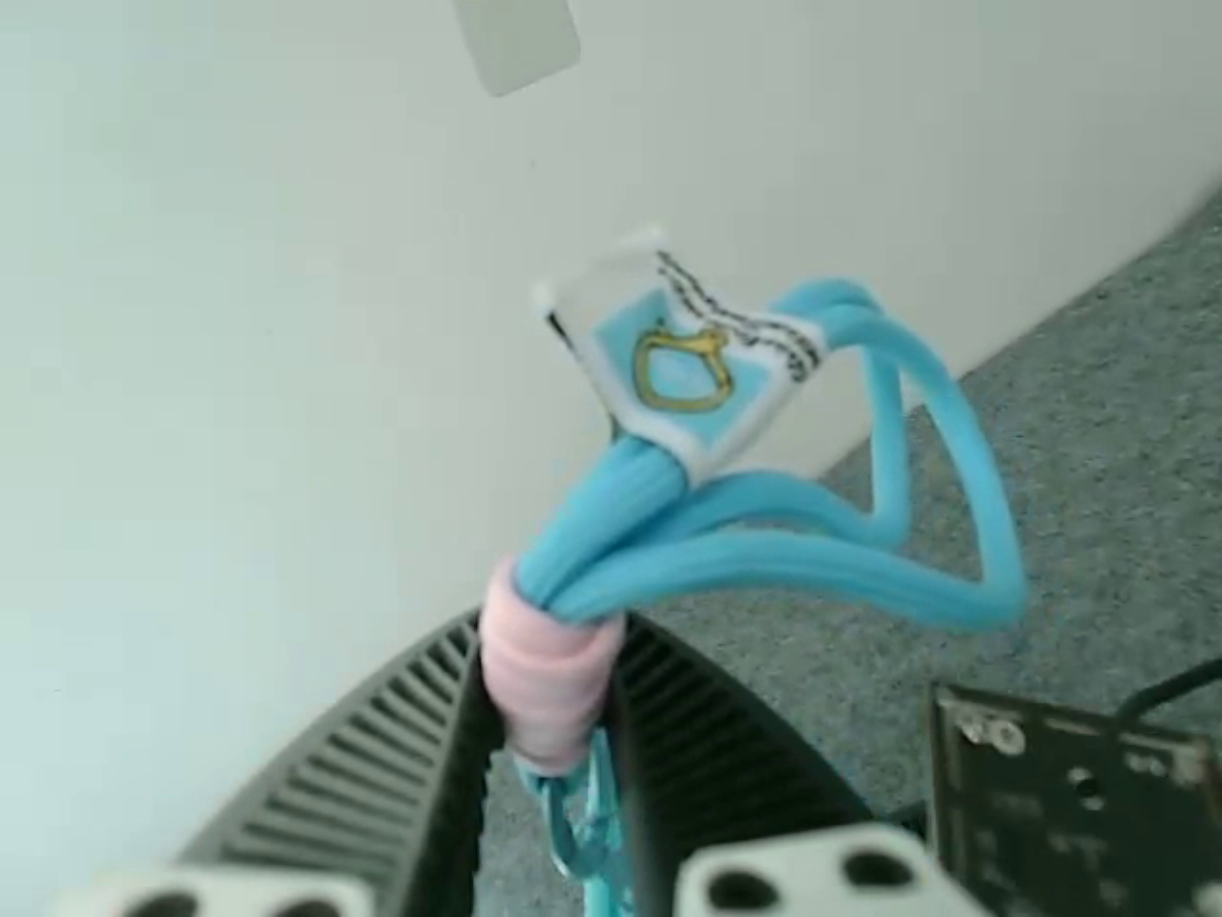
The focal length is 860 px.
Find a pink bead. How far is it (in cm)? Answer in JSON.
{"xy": [548, 667], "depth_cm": 10.2}
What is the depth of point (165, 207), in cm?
41.5
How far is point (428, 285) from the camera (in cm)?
47.6
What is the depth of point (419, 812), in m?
0.085
